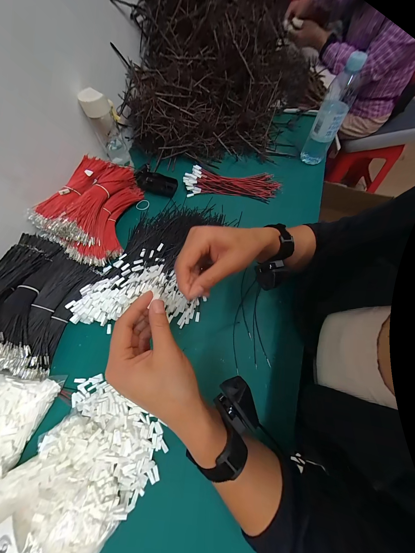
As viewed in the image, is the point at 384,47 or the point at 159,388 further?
the point at 384,47

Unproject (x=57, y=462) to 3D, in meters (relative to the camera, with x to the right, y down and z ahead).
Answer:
(-0.222, 0.276, 0.303)

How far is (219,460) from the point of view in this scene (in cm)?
19.8

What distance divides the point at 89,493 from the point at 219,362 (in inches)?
10.05

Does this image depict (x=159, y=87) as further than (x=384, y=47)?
No

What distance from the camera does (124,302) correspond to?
1.295 ft

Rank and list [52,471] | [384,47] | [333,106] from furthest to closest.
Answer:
[384,47], [333,106], [52,471]

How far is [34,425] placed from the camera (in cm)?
34.0

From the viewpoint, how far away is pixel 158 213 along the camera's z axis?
53.6 cm

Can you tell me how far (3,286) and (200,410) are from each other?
1.395ft

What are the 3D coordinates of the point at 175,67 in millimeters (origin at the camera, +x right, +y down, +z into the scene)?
(-81, -532, 521)

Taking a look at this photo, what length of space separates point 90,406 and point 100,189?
433 millimetres

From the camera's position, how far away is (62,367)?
1.308 ft

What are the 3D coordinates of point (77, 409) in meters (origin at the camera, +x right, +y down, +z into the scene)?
(-0.223, 0.229, 0.352)

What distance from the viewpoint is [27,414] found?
0.33 meters

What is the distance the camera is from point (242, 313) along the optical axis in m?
0.42

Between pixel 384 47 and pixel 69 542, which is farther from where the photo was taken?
pixel 384 47

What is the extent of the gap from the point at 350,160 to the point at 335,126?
980mm

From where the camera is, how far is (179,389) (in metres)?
0.18

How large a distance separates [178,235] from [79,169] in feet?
0.95

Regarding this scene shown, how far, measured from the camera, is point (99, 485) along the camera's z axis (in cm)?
29.3

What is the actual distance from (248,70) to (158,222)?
18.40 inches

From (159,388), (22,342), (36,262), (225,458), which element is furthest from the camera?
(36,262)
